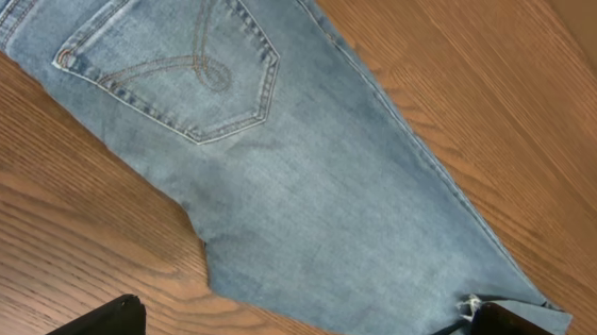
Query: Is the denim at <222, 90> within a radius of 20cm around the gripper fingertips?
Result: no
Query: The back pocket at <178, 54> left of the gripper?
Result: yes
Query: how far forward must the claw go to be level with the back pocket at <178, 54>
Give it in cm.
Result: That'd be 24.7cm.
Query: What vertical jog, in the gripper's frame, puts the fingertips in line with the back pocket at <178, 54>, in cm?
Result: You need 4.9cm up.
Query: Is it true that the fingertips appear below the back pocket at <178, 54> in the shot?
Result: Yes.
